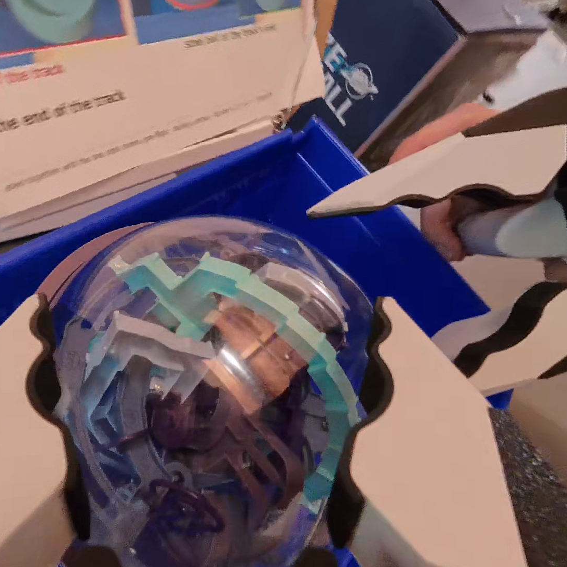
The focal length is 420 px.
> Depth reading at the point at <76, 521>? Use a full sentence.
From the viewpoint of this photo, the point at <76, 521> is 6.2 cm away.
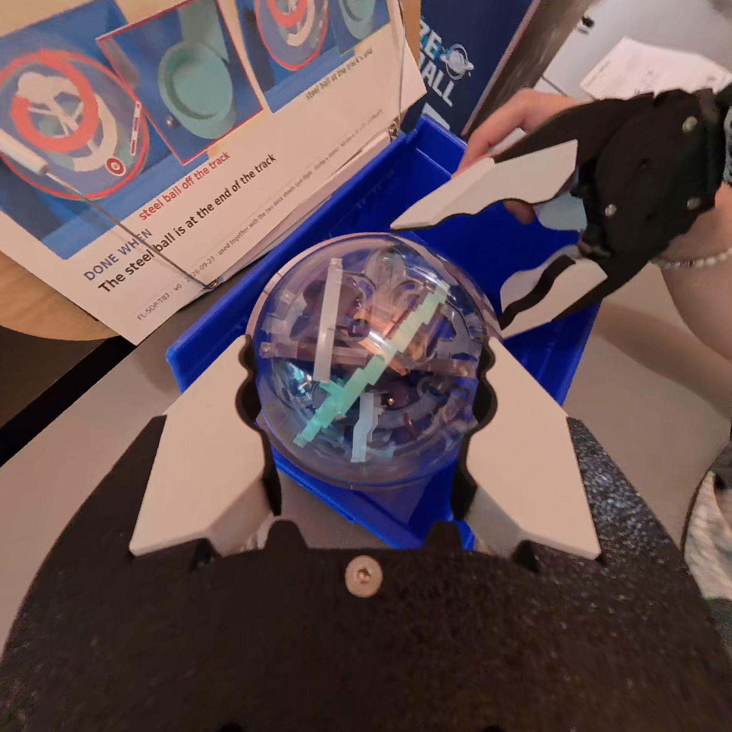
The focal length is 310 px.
> Depth reading at the point at <681, 160>? Use a full sentence.
From the viewpoint of this photo, the point at <681, 160> is 15.7 cm away.
